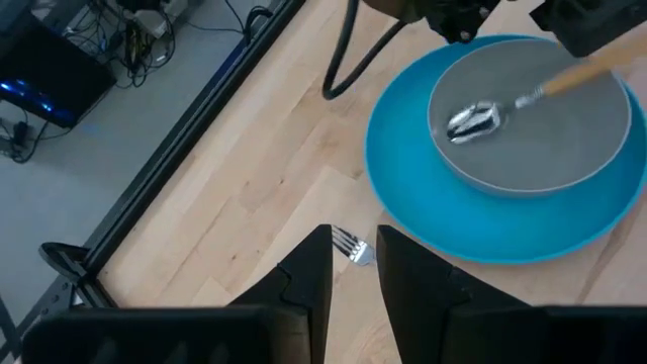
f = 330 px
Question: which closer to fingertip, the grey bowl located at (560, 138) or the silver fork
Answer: silver fork

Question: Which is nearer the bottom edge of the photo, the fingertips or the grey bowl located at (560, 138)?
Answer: the fingertips

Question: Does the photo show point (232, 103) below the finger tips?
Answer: no

